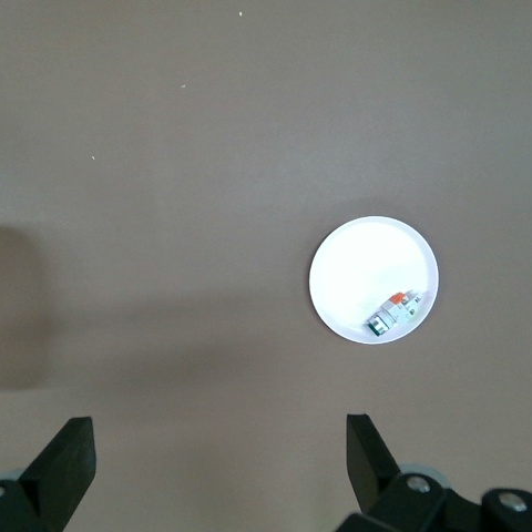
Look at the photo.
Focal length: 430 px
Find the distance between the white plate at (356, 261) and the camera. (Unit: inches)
24.6

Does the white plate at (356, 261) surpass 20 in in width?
no

